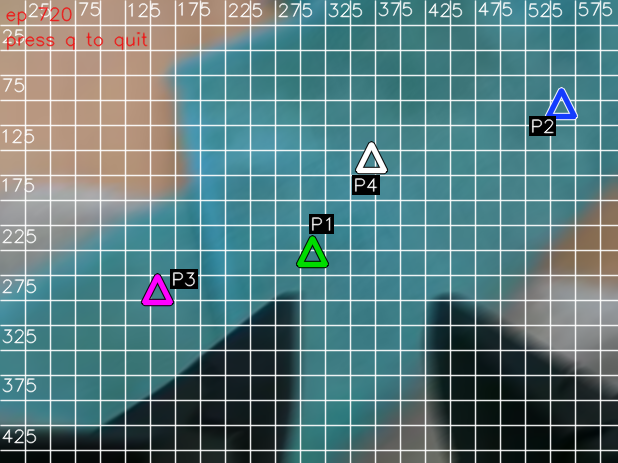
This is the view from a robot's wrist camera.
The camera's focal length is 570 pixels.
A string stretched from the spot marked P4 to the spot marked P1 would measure 0.040 m.
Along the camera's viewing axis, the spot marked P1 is 0.182 m out.
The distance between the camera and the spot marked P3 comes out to 0.180 m.
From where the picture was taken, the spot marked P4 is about 0.195 m away.
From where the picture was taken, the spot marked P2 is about 0.197 m away.
